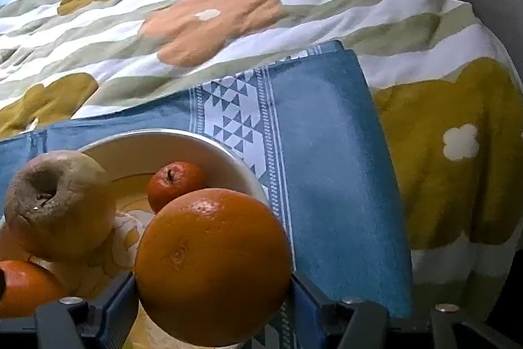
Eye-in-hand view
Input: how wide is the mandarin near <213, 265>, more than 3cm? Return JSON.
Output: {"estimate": true}
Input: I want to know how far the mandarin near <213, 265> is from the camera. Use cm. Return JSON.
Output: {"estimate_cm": 12.1}
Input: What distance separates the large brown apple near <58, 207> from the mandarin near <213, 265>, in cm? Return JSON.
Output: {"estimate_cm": 15.5}
